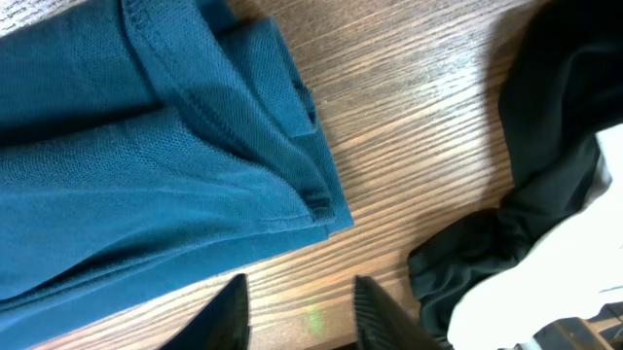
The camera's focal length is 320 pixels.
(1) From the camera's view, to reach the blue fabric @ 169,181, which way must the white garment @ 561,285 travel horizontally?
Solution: Left.
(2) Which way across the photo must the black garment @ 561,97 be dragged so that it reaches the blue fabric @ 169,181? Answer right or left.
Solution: Left.
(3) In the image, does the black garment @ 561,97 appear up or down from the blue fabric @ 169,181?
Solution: Up.
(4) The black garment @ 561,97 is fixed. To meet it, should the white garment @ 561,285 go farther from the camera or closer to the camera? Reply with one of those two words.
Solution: Closer.
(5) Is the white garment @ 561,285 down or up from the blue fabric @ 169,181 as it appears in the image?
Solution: Down.
